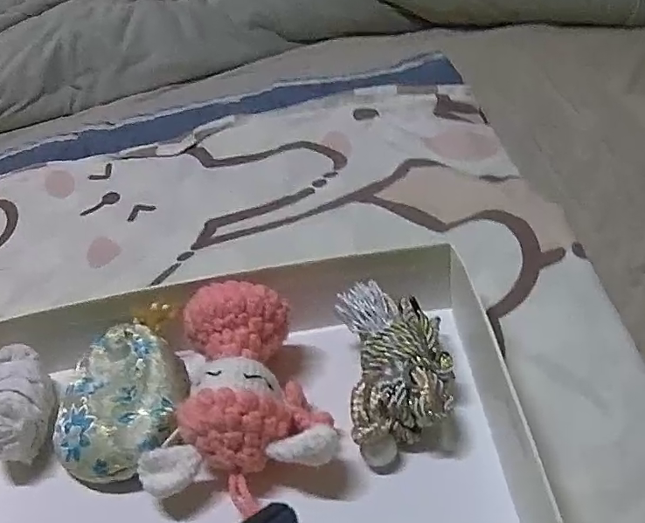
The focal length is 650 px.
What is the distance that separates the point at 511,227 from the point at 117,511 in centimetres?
29.6

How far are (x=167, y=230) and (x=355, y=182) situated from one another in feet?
0.507

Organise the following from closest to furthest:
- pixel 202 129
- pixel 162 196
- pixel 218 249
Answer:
pixel 218 249, pixel 162 196, pixel 202 129

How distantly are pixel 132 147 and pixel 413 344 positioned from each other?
416 millimetres

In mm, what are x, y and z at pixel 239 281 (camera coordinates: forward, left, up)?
(353, 45, -10)

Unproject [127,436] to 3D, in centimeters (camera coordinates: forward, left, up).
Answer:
(31.9, 10.5, -8.6)

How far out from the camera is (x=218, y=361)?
0.320 m

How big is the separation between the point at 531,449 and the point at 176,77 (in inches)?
26.03

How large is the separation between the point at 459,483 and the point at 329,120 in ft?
1.264

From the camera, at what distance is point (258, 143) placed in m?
0.585

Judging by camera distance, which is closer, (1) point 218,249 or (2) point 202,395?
(2) point 202,395

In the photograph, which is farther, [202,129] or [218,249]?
[202,129]

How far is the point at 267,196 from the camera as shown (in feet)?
1.724

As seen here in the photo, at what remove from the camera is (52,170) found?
0.606 metres

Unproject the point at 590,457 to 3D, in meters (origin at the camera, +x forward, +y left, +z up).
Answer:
(0.281, -0.127, -0.093)

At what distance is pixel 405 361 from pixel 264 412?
0.076 metres

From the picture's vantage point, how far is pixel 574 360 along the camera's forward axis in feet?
1.090

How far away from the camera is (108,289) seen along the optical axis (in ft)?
1.535

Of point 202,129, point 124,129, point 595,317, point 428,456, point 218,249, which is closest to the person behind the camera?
point 428,456

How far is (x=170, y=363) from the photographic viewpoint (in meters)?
0.350

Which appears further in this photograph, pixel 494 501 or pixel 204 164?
pixel 204 164

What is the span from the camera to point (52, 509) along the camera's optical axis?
0.324m

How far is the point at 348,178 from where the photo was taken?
1.713ft
